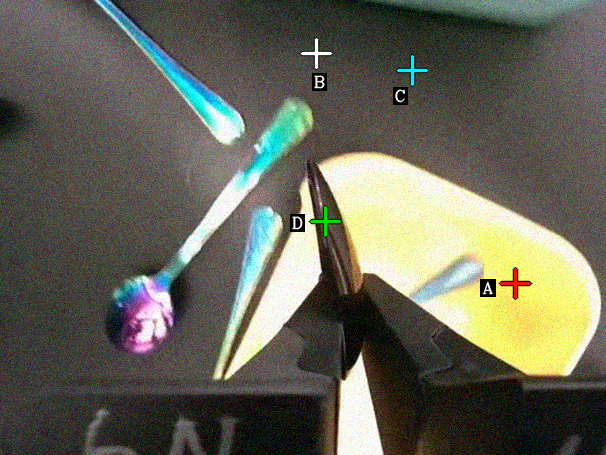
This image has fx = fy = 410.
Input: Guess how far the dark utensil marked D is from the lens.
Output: 0.095 m or so.
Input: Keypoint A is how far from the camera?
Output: Roughly 0.232 m from the viewpoint.
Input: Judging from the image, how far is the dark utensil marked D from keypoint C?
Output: The distance is about 0.191 m.
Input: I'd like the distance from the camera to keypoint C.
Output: It's roughly 0.249 m from the lens.
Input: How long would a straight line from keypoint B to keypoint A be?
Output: 0.183 m
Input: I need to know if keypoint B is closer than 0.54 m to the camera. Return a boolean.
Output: true
